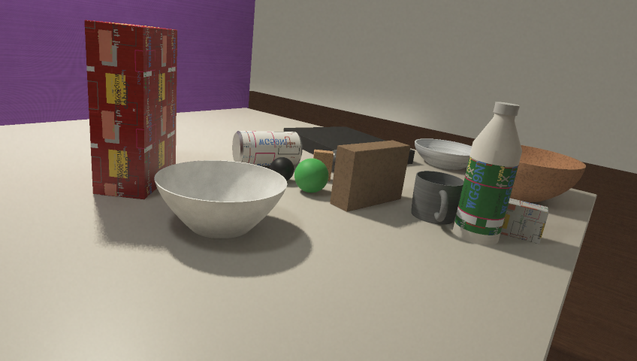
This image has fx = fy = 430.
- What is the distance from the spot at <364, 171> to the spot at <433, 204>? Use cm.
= 11.1
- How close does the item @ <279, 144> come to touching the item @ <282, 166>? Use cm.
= 4.2
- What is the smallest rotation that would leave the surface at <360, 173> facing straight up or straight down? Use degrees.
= 90
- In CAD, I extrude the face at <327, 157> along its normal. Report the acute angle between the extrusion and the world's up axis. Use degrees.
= 89
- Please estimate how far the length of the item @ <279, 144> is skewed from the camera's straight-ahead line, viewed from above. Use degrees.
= 63
